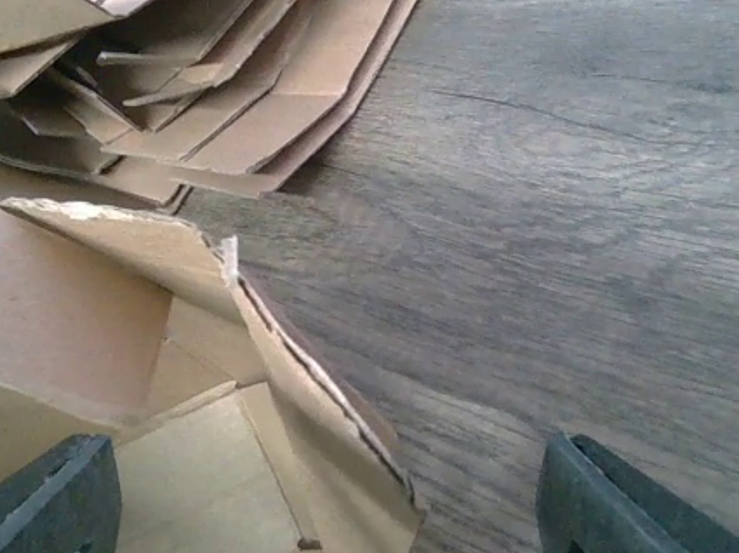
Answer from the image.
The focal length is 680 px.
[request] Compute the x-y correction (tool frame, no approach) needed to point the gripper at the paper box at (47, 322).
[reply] Left 5.2 cm, up 0.3 cm
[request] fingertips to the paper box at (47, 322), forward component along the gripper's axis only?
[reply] 3.4 cm
